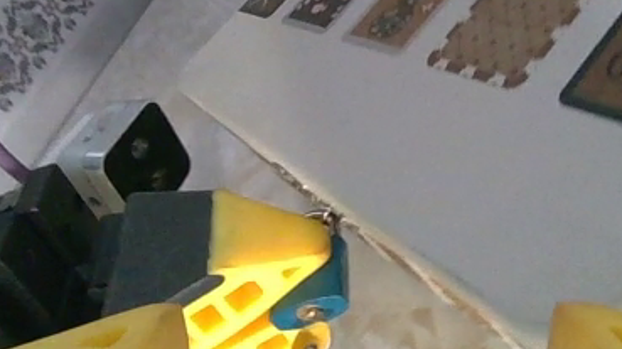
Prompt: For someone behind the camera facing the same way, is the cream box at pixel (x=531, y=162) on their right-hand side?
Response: Yes.

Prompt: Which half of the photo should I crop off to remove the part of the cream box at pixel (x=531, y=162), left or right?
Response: Right.

